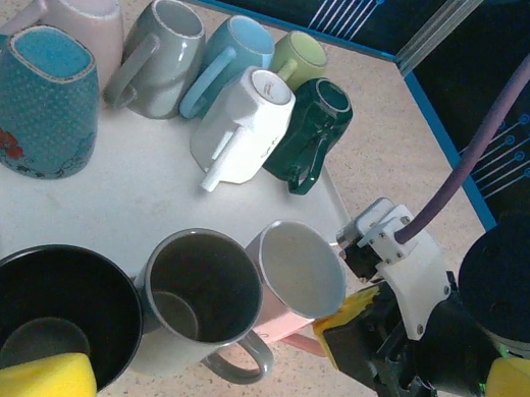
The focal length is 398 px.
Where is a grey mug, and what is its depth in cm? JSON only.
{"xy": [202, 294], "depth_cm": 33.1}
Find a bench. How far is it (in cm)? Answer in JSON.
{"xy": [386, 162], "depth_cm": 65.1}
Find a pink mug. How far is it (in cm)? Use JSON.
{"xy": [292, 279], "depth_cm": 33.5}
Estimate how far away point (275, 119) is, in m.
0.384
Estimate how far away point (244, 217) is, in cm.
43.9
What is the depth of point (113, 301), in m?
0.259
